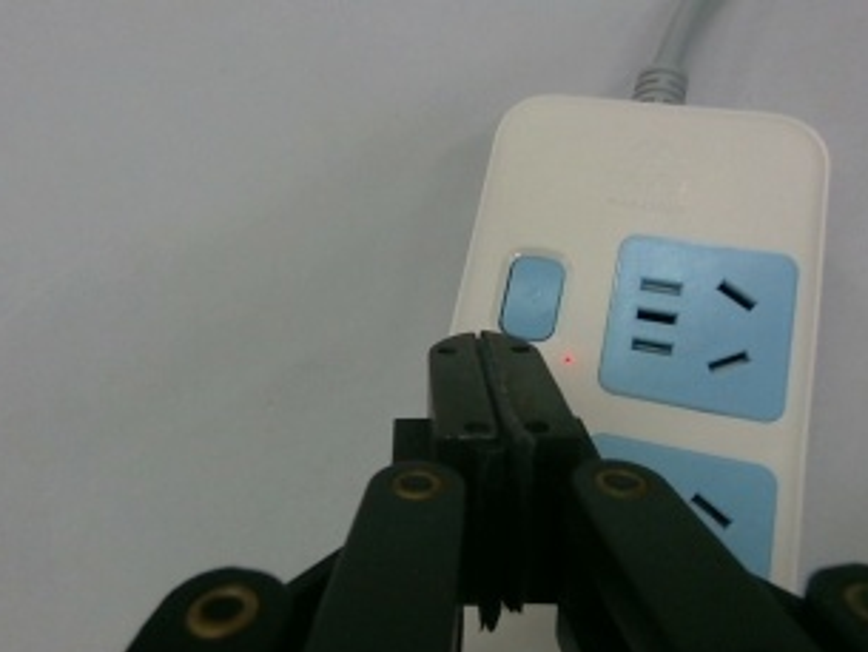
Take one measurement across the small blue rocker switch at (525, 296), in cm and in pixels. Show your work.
Physical size ≈ 1.2 cm
Edge pixels: (503, 293), (560, 302)
Size in the image = √((560 − 503)² + (302 − 293)²) = 58 px
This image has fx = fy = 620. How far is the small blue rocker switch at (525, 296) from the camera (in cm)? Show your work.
Depth = focal length × physical size / size in the image = 620 × 1.2 / 58 = 12.8 cm
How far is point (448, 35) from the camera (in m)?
0.189
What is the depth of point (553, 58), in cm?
18.0
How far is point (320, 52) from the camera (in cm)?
19.5
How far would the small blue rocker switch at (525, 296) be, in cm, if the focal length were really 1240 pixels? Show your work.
Depth = focal length × physical size / size in the image = 1240 × 1.2 / 58 = 25.7 cm
